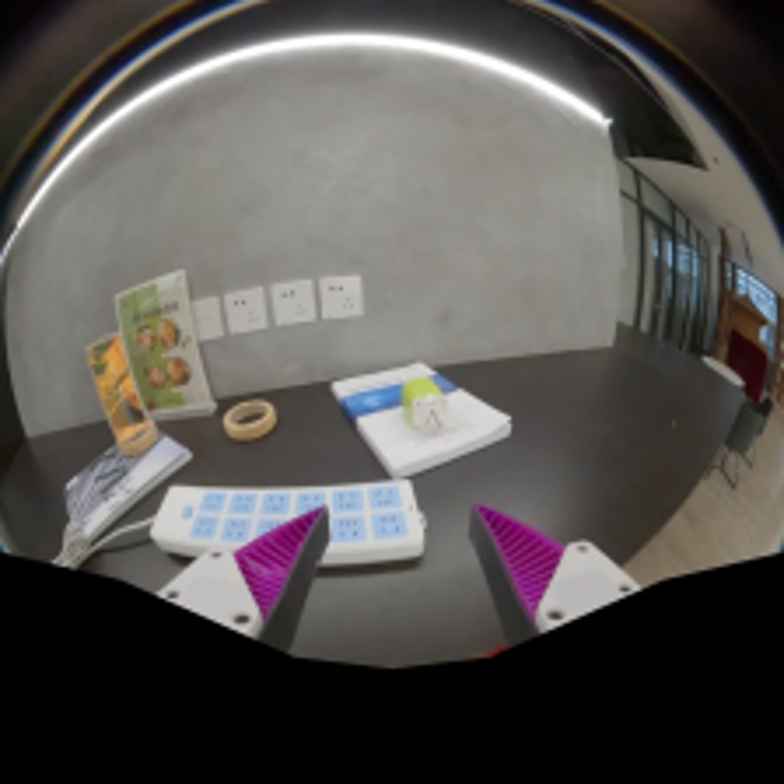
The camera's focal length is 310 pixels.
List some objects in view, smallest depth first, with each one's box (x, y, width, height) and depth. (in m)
1. white power strip: [150, 480, 274, 87], 0.300 m
2. beige tape roll: [119, 420, 42, 35], 0.429 m
3. green and white charger: [402, 378, 46, 56], 0.444 m
4. white book: [116, 270, 101, 150], 0.472 m
5. beige tape roll: [224, 399, 52, 42], 0.474 m
6. white wall socket: [192, 298, 32, 45], 0.551 m
7. white book: [332, 364, 179, 116], 0.556 m
8. white wall socket: [224, 287, 46, 49], 0.570 m
9. white wall socket: [273, 280, 45, 46], 0.591 m
10. white wall socket: [318, 276, 46, 42], 0.613 m

